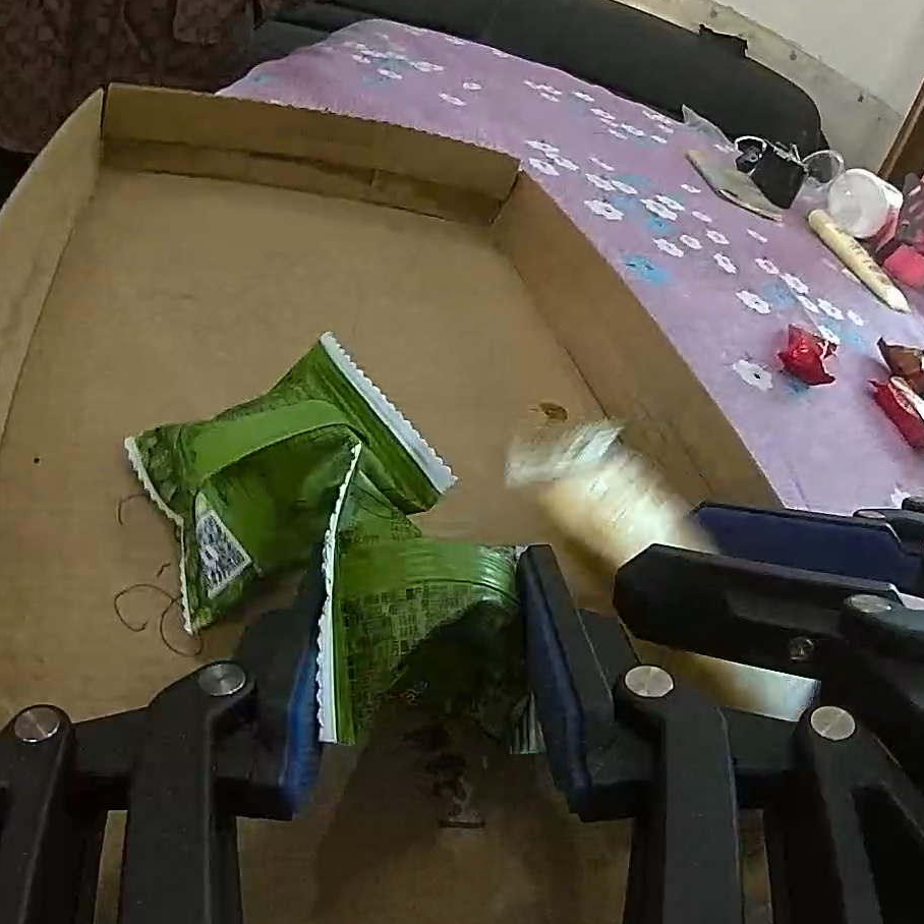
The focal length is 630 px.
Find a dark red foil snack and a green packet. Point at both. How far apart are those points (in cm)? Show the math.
Dark red foil snack: pixel (910, 363), depth ≈ 34.0 cm
Green packet: pixel (248, 483), depth ≈ 11.3 cm
Difference in the image plane ≈ 37.0 cm
Depth difference = 34.0 - 11.3 = 22.7 cm
Distance = sqrt(difference in the image plane^2 + depth difference^2) = sqrt(37.0^2 + 22.7^2) = 43.4 cm
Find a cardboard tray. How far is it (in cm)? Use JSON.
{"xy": [181, 244], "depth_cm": 21.0}
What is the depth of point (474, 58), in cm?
61.1
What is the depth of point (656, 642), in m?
0.105
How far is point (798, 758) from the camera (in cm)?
6.1
